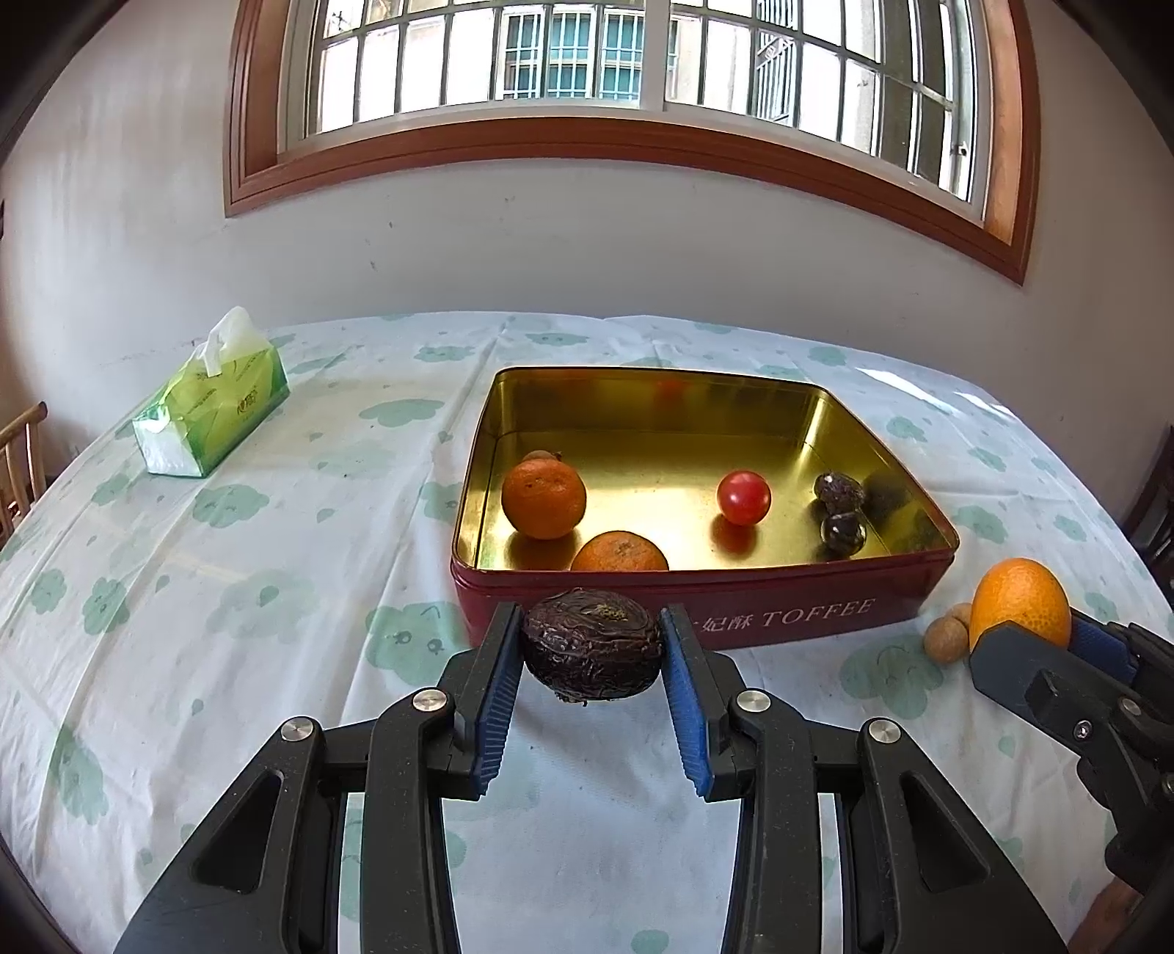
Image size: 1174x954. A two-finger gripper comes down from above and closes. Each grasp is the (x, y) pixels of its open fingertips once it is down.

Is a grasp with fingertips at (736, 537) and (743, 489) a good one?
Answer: Yes

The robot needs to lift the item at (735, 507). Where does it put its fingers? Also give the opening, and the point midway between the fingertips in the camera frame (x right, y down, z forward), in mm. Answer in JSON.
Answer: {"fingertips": [[674, 494], [803, 531]], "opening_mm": 76, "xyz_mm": [84, 8, 242]}

